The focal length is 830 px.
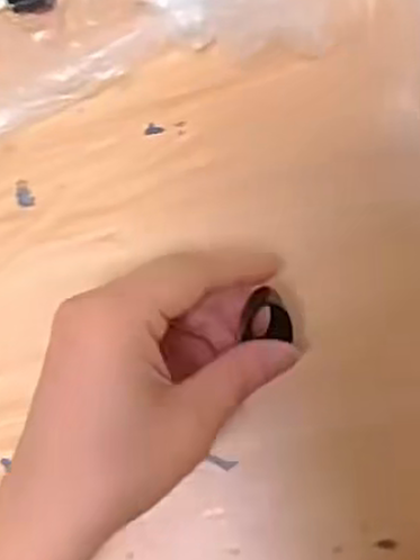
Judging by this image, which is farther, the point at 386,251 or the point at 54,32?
the point at 54,32

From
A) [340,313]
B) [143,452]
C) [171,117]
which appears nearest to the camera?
[143,452]

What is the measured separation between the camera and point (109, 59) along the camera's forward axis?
0.353 m

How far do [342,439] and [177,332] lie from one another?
7.8cm

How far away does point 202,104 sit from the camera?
14.31 inches

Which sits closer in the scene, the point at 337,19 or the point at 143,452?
the point at 143,452

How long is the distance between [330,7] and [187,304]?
0.468 ft

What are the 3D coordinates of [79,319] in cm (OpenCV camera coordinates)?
(-4.5, 1.4, 28.6)

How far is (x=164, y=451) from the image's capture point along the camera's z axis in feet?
0.925

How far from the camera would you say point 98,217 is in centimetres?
36.6

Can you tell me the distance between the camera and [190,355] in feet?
1.102

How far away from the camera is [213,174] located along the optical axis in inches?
14.18

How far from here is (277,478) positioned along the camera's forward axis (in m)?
0.334

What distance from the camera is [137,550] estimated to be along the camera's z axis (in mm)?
338

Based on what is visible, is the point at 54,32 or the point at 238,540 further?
the point at 54,32

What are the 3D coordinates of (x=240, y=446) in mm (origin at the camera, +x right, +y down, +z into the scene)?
(12, 68, 339)

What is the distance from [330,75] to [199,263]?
107mm

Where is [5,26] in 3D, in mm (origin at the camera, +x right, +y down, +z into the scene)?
(-94, -117, 382)

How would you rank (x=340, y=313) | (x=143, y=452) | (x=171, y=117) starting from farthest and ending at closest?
(x=171, y=117) > (x=340, y=313) > (x=143, y=452)

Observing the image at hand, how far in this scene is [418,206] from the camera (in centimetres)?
33.1

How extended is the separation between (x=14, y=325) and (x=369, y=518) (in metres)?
0.169

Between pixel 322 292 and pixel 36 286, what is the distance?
0.124m

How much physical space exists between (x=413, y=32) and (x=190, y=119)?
10.1cm
